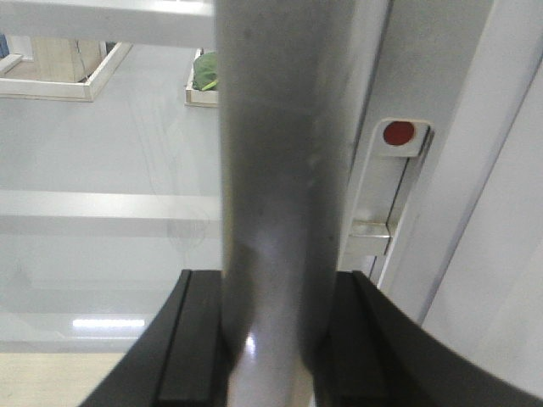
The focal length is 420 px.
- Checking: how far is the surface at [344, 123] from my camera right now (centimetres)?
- 7.2 cm
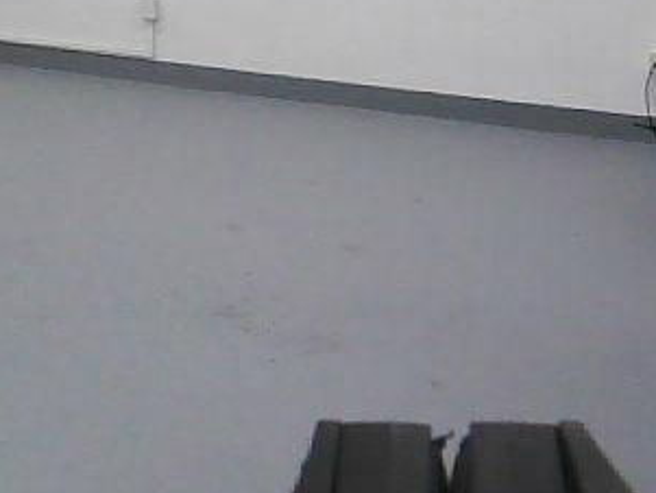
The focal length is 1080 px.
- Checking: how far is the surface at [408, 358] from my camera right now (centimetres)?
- 221.1 cm
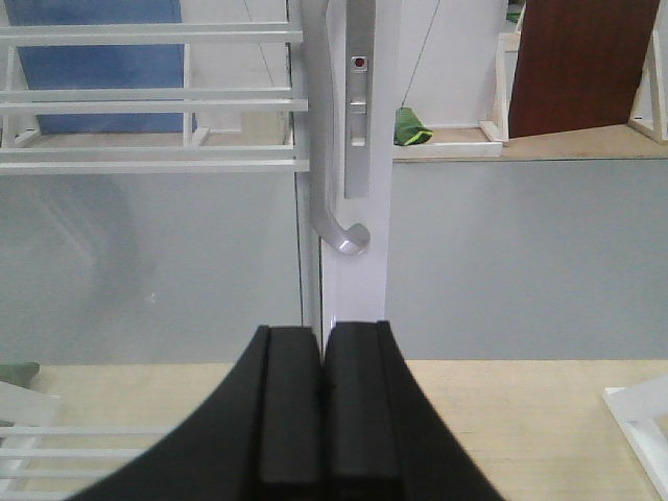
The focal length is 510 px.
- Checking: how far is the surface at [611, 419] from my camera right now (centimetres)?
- 118.2 cm
